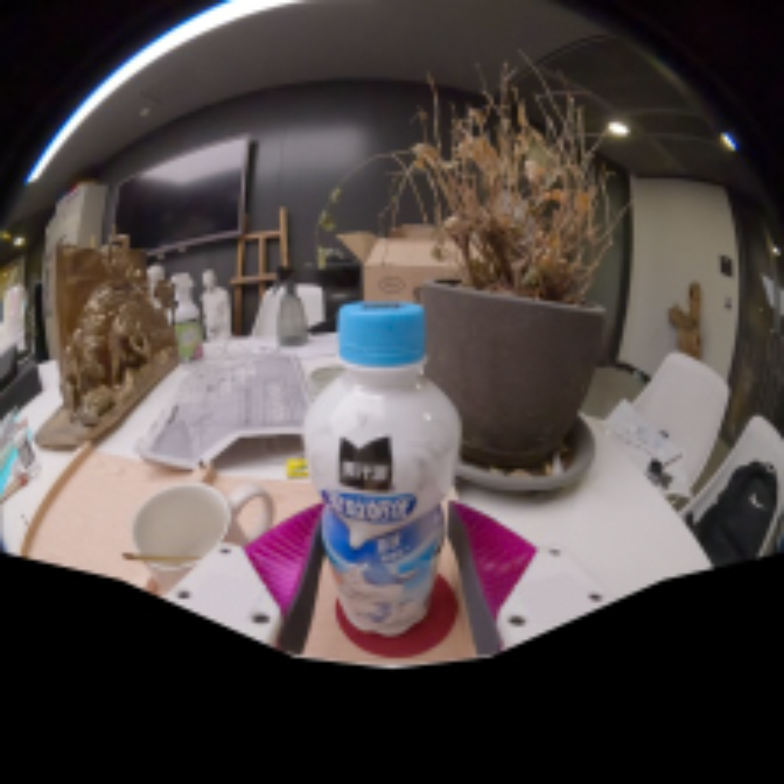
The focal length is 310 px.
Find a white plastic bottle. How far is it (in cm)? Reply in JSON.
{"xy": [383, 442], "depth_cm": 9.3}
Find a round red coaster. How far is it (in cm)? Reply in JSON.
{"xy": [442, 614], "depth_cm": 17.8}
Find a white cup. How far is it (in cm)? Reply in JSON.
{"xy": [183, 519], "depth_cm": 18.4}
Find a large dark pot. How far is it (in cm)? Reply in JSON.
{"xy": [519, 372], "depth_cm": 26.2}
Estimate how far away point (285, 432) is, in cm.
34.5
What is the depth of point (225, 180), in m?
1.639
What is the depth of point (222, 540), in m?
0.145
